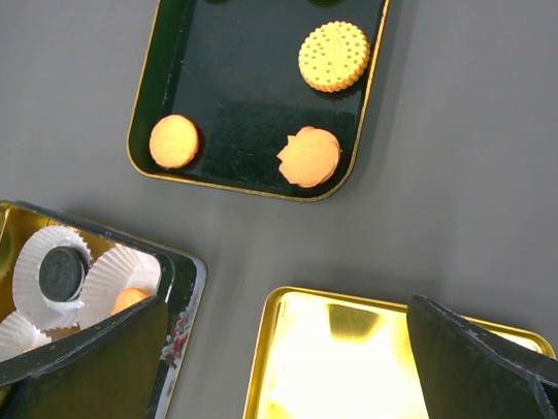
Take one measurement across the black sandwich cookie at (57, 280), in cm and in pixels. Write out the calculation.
Actual span ≈ 4.8 cm
Edge pixels: (50, 300), (71, 246)
Span in pixels = √((71 - 50)² + (300 - 246)²) = 58 px
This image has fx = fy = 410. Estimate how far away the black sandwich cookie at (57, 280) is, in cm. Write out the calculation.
Distance from the camera = focal length × actual span / span in pixels = 410 × 4.8 / 58 = 33.9 cm
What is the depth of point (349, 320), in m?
0.27
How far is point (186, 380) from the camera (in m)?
0.30
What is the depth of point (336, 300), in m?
0.27
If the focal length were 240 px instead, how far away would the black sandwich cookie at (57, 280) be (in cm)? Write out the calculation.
Distance from the camera = focal length × actual span / span in pixels = 240 × 4.8 / 58 = 19.9 cm
